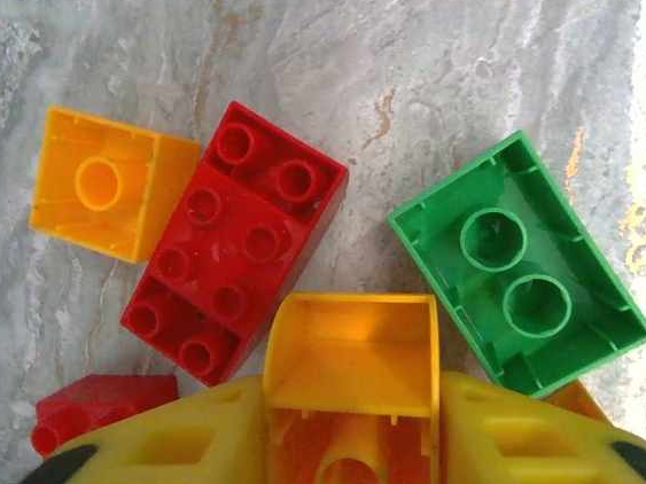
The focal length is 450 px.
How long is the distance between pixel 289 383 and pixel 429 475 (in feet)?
0.10

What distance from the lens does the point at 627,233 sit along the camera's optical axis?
0.10 metres

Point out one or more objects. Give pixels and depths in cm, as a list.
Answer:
- orange brick (349, 344): 10.1 cm

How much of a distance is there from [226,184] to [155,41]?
0.05m

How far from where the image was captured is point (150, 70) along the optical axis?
128mm

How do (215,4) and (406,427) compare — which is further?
(215,4)

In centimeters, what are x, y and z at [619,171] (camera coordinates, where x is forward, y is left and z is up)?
(10.1, -7.0, 1.7)

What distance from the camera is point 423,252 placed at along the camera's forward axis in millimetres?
106

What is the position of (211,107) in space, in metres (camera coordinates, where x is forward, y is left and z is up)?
(0.125, 0.031, 0.037)

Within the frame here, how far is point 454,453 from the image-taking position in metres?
0.07

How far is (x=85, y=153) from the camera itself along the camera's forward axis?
0.383 feet

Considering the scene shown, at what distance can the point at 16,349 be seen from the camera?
0.15 metres

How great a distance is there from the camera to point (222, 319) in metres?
0.11

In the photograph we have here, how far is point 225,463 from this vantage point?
63 millimetres

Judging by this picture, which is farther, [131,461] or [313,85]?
[313,85]

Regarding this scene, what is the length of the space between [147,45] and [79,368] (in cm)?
10.1

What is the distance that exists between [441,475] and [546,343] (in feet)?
0.14

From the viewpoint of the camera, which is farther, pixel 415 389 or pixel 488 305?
pixel 488 305
